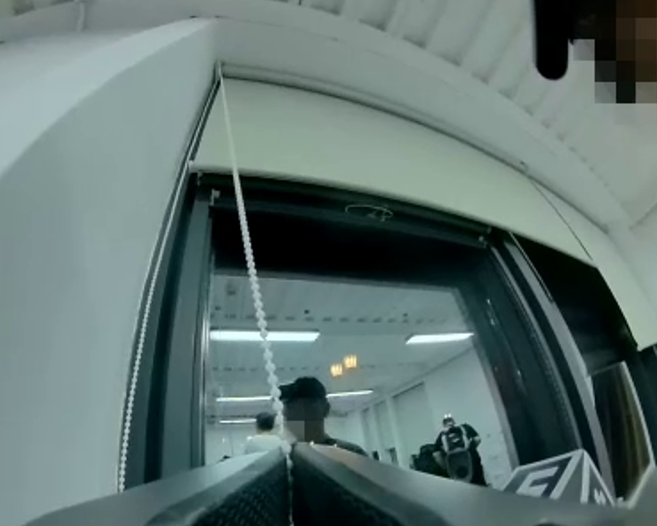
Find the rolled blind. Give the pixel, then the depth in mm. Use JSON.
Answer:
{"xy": [408, 152], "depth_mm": 857}

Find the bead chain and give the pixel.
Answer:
(255, 287)

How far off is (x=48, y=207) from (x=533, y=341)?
0.855 meters

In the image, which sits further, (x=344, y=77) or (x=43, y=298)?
(x=344, y=77)

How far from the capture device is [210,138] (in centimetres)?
53.8

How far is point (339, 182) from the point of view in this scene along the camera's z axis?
575 mm

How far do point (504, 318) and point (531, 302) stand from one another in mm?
82

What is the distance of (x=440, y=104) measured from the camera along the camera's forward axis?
3.767 feet

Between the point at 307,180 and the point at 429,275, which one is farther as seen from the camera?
the point at 429,275

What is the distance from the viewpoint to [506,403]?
0.584 metres

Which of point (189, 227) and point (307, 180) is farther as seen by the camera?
point (307, 180)

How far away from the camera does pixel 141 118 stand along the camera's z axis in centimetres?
25.0

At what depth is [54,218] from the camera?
0.113 m

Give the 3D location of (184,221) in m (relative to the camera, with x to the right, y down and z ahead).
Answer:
(-0.237, -0.077, 0.413)

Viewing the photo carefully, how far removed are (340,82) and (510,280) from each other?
907mm

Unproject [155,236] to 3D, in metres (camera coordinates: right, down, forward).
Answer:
(-0.238, -0.046, 0.332)

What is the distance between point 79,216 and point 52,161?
0.157ft

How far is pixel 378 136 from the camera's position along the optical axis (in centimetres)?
86.3

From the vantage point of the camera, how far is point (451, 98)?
1149 millimetres
